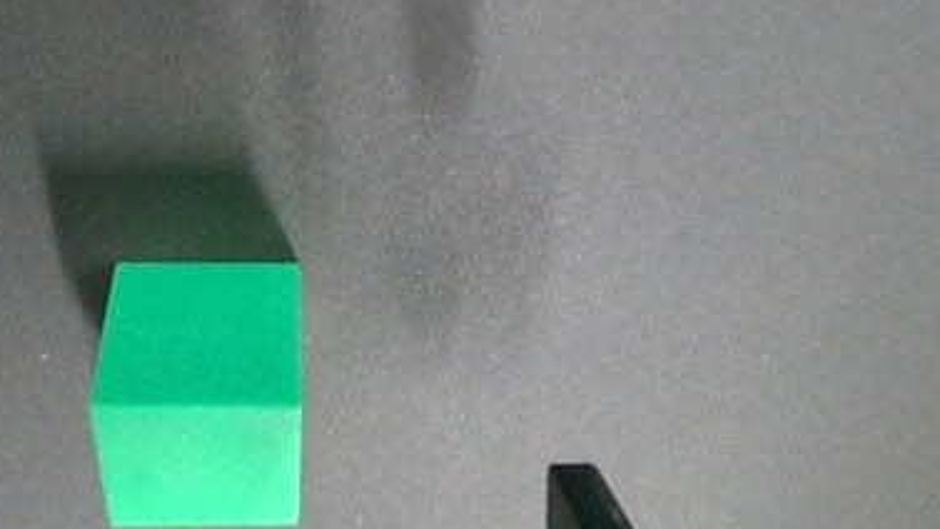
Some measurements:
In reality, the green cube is 34mm wide.
